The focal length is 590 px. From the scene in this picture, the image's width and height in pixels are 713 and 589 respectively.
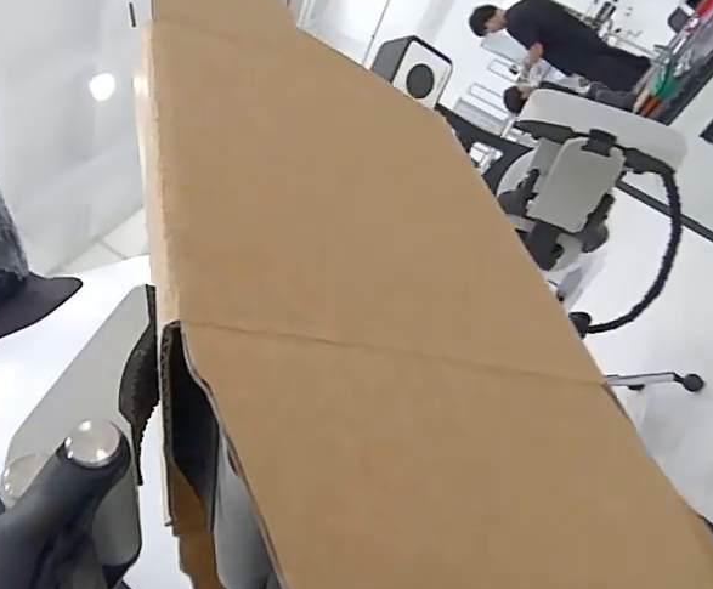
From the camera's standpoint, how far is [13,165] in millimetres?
4788

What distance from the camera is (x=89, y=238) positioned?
5492 millimetres

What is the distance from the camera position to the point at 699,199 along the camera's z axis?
3.251 feet

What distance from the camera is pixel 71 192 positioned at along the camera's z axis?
204.23 inches

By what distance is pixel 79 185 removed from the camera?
524.5cm

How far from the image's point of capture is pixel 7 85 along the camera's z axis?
4.49 meters

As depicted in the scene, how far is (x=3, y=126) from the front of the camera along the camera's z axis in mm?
4581
